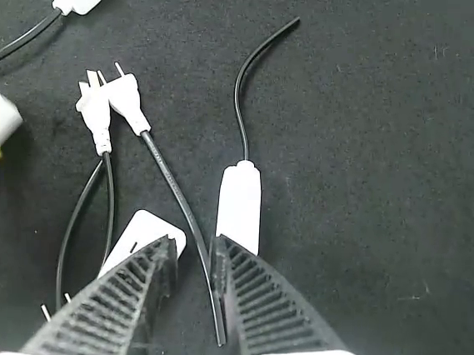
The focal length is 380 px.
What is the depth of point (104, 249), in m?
0.21
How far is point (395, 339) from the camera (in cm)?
18.7
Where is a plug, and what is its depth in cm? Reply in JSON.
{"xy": [121, 91], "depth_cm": 23.3}
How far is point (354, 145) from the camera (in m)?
0.22
